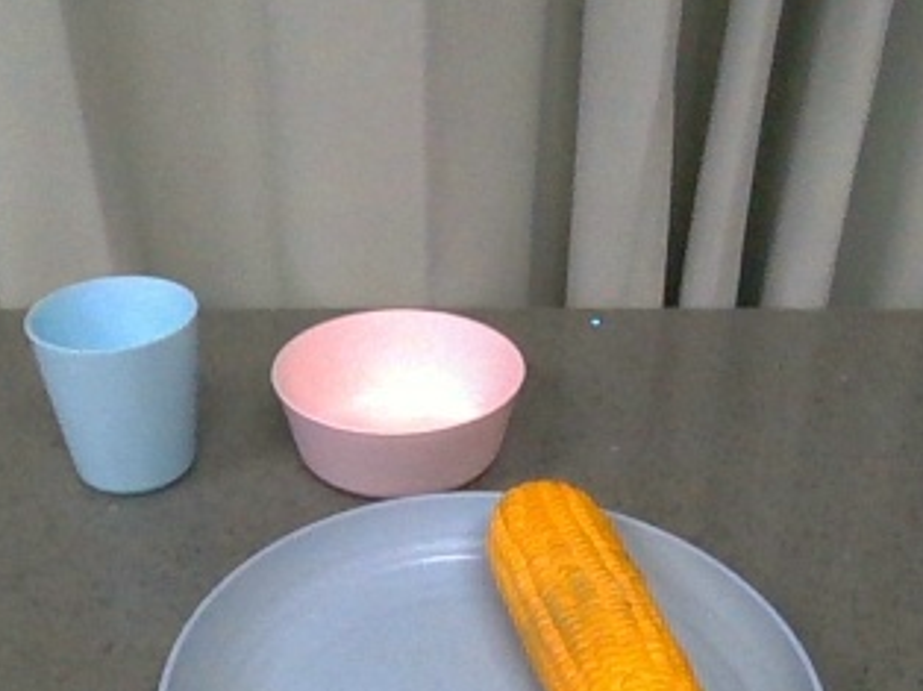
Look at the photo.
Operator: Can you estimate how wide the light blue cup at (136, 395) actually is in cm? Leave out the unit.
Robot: 6.6
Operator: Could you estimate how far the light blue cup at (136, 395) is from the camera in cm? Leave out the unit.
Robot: 51.8
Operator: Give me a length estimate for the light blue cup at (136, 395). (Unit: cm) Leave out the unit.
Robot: 10.3
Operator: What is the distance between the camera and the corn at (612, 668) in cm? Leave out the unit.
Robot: 38.1
